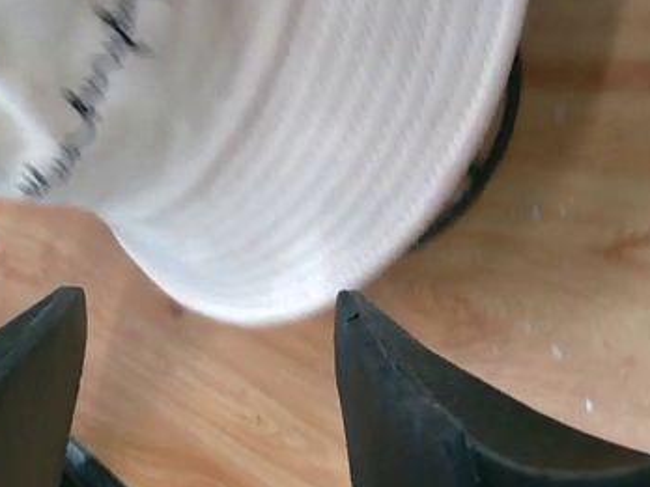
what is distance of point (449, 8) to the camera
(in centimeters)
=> 20.0 centimeters.
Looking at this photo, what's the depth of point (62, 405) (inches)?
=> 5.1 inches.
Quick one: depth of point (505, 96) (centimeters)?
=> 31.3 centimeters.
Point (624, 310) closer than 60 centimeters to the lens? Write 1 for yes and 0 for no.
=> 1
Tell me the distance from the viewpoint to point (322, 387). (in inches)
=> 13.8 inches.
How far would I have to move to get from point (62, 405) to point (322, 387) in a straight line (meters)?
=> 0.229 meters.
